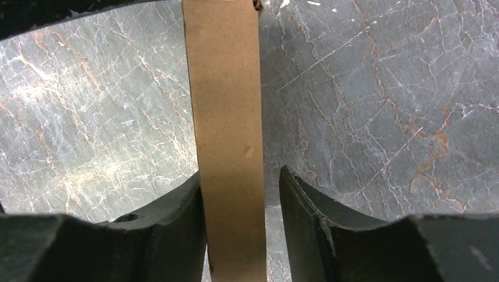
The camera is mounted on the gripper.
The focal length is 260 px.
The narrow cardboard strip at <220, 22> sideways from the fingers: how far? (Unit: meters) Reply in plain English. From here, 0.007 m left.
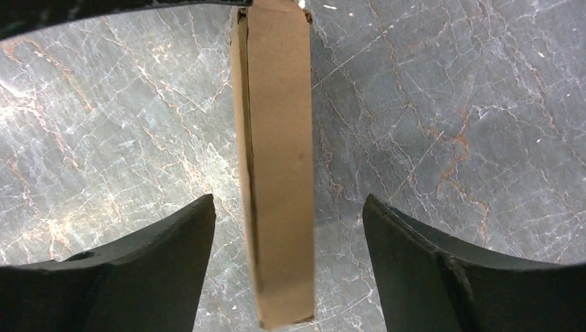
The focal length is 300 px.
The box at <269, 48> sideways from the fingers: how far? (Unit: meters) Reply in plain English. From here, 0.006 m left.
